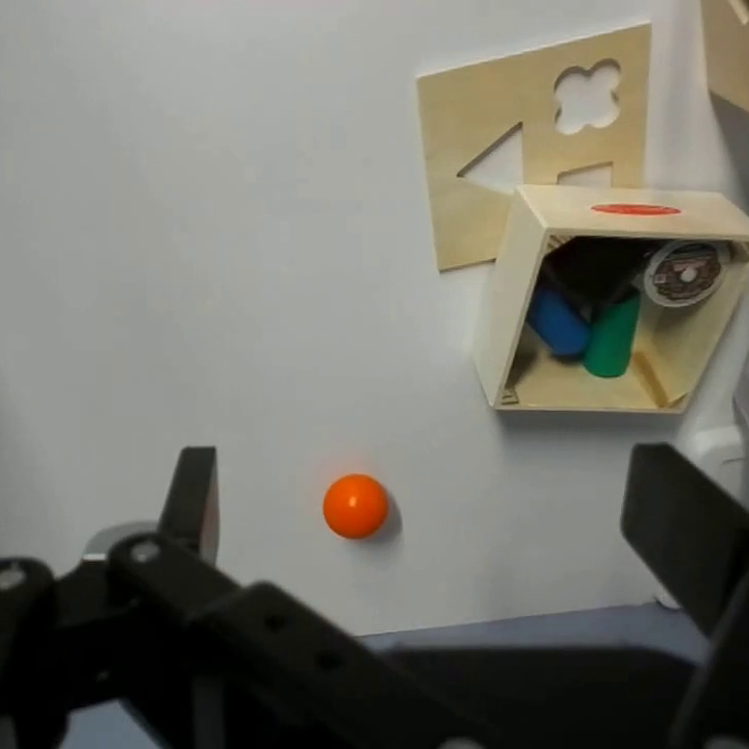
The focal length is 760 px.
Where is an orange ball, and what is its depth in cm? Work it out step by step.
Location: (356, 508)
Edges: (324, 506), (388, 506)
Span in pixels = 388 - 324 = 64 px
Actual span ≈ 5.0 cm
Distance = focal length × actual span / span in pixels = 760 × 5.0 / 64 = 59.4 cm
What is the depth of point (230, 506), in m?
0.63
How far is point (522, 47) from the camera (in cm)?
42.5
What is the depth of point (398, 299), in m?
0.52
